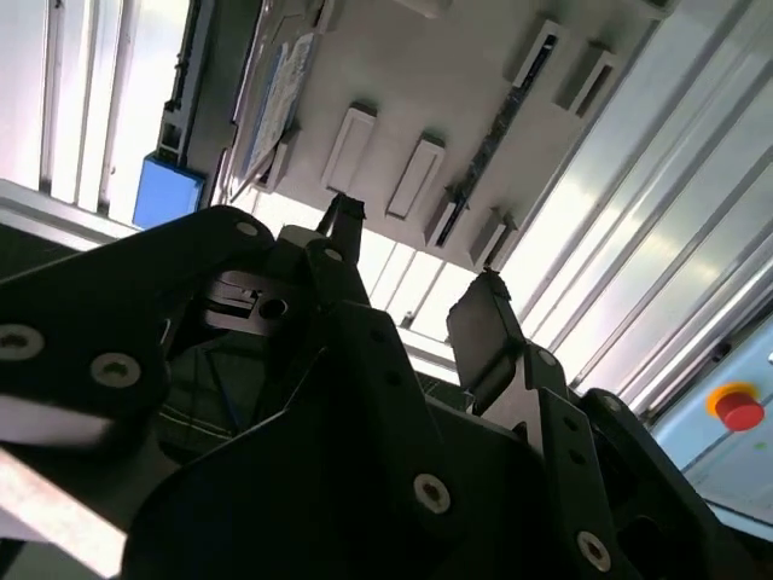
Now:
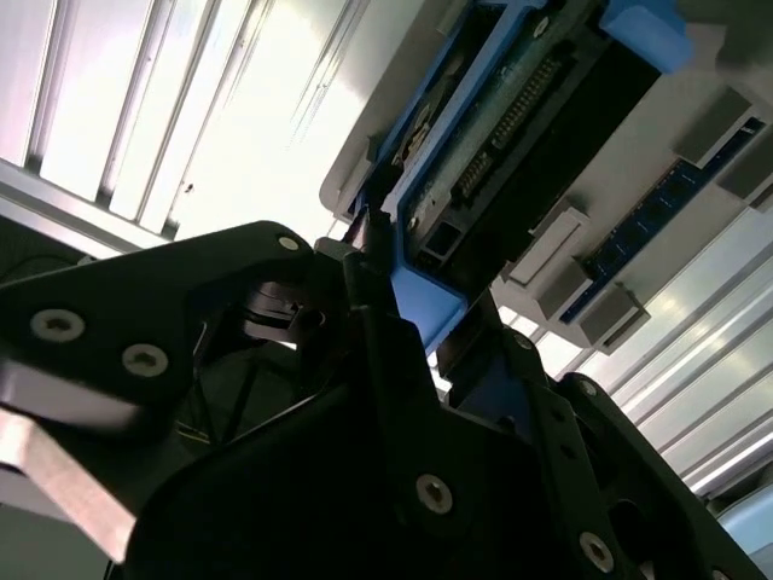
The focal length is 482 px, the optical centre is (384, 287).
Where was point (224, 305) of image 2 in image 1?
on the gripper
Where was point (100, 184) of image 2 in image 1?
[40, 175]
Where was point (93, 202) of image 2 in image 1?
[36, 190]
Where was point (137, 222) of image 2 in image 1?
[75, 205]
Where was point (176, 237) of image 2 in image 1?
[110, 215]
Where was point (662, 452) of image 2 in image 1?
[590, 372]
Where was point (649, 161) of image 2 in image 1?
[486, 90]
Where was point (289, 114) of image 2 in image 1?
hidden
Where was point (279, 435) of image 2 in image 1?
on the gripper
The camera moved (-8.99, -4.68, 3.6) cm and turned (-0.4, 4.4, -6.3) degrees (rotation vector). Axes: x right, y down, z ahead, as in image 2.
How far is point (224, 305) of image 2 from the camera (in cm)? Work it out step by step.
In image 1: it moves with the camera, so can't triangulate
Estimated depth ≈ 8.9 cm
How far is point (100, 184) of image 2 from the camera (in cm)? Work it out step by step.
In image 1: (40, 175)
Lens distortion: small
With the camera's turn undone = (40, 175) rotated by (0.4, -4.4, 6.3) degrees = (-4, 123)
Disparity in x = -4 − 100 = -104 px
Pixels from centre = -4 − 384 = -388 px
Depth = (focal length × move right − pixels from centre × move ahead) ÷ disparity = (482 × (-8.99) − (-388) × 3.6) ÷ (-104) = (-4333.18 − (-1396.8)) ÷ (-104) = -2936.38 ÷ (-104) = 28.2 cm
